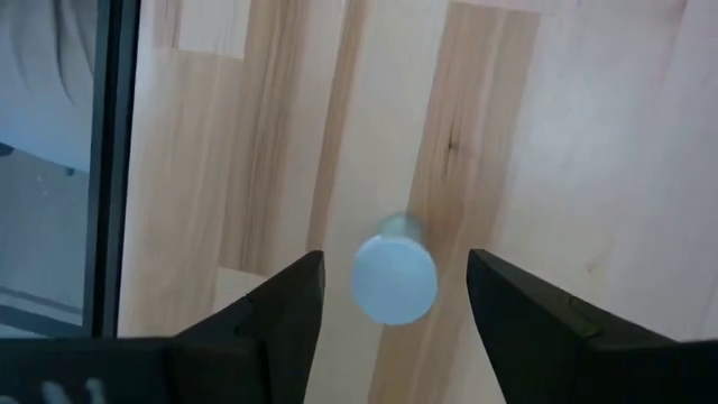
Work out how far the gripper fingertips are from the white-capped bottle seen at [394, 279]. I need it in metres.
I'd put it at 0.005 metres.
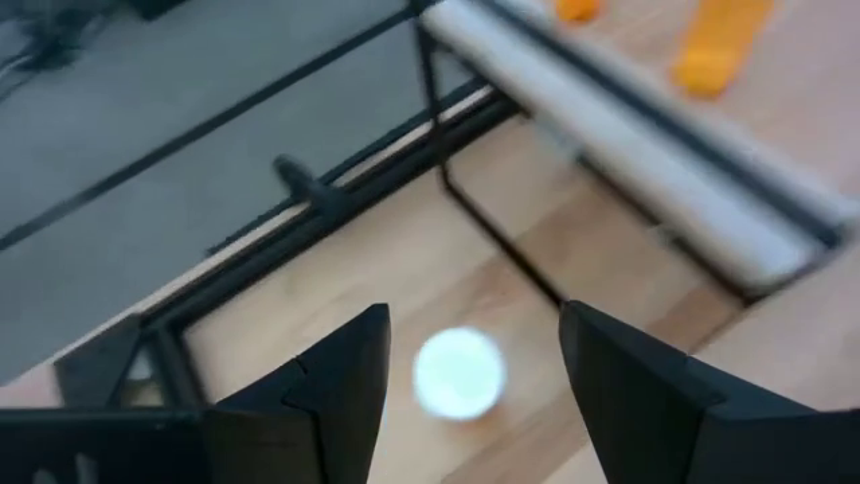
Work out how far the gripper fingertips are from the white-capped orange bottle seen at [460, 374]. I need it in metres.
I'd put it at 0.116 metres.
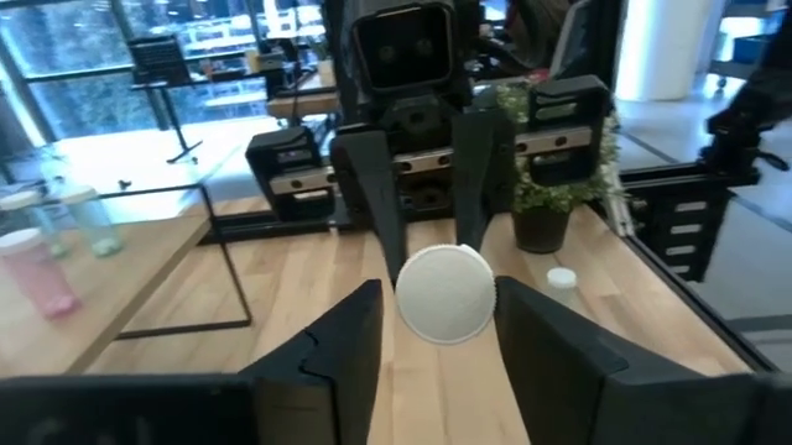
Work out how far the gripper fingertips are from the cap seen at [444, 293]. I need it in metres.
I'd put it at 0.008 metres.
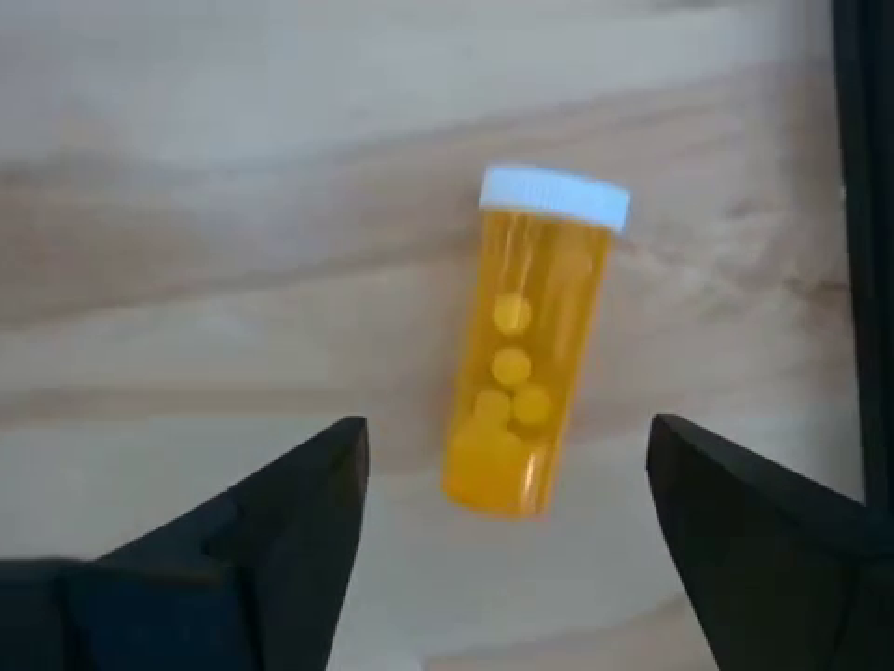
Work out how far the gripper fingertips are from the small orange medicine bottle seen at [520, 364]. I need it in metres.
I'd put it at 0.015 metres.
